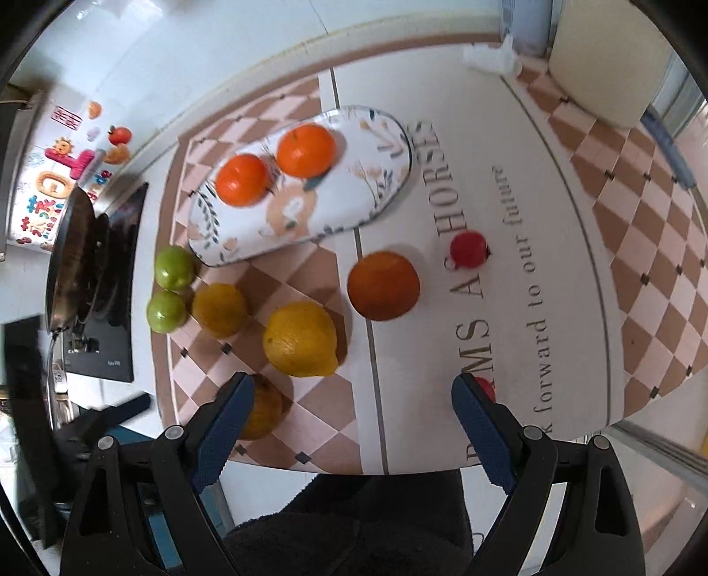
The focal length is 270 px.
[request] Nearer to camera: the surface at (141,151), or the surface at (328,423)?
[reply] The surface at (328,423).
[request] distance camera the surface at (367,194)
Give it in inches.
[reply] 9.7 in.
[request] In this picture, how far from the camera is the surface at (313,137) (inches)?
[reply] 8.9 in.
[request] Which of these two is further from the camera: the surface at (389,371), the surface at (198,421)?
[reply] The surface at (389,371).
